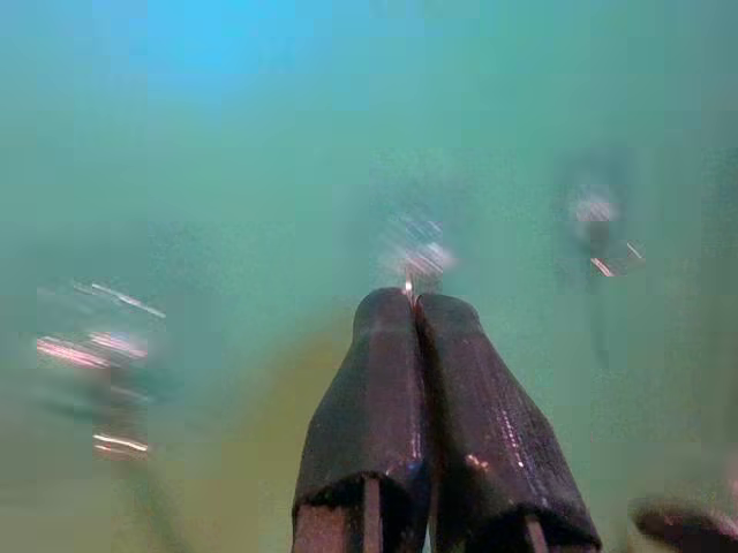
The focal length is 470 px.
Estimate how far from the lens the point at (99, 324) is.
Roughly 99 millimeters.
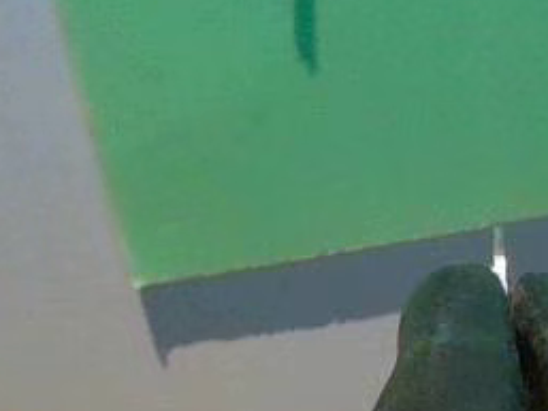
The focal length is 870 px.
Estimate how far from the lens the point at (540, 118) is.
Roughly 399 millimeters.
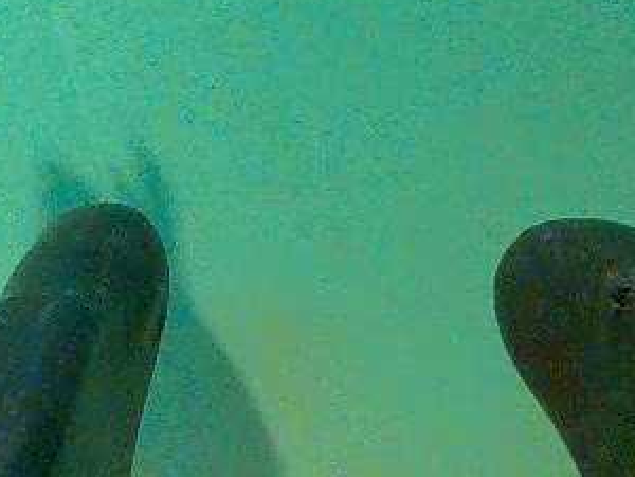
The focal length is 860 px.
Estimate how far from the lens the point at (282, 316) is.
Roughly 149 millimeters.
